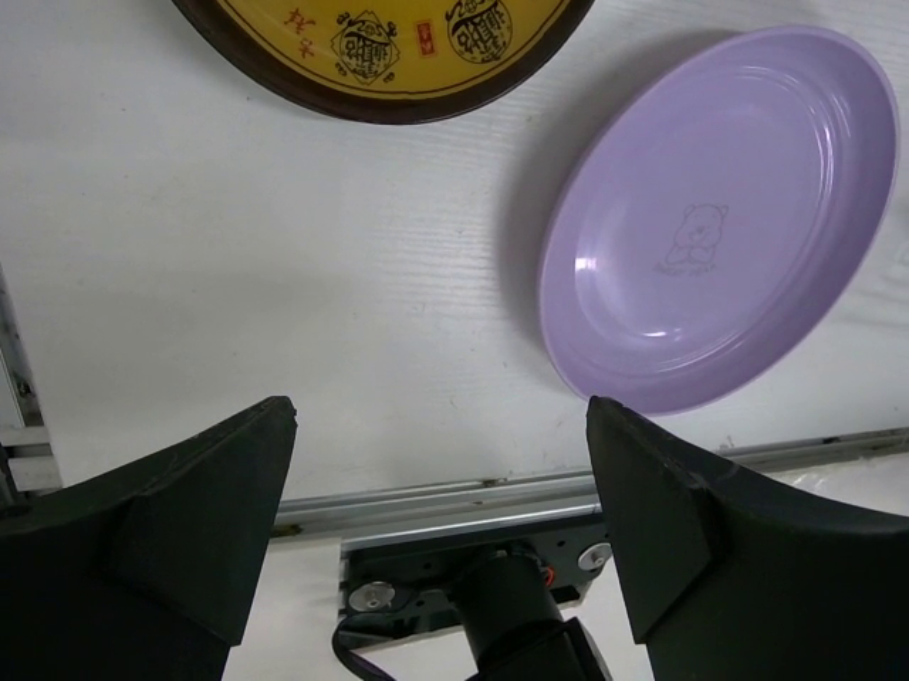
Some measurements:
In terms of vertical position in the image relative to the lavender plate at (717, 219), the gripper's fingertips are further down.
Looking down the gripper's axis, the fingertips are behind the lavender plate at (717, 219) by 14.8 cm.
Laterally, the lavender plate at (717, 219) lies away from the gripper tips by 14.0 cm right.
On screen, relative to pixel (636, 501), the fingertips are higher.
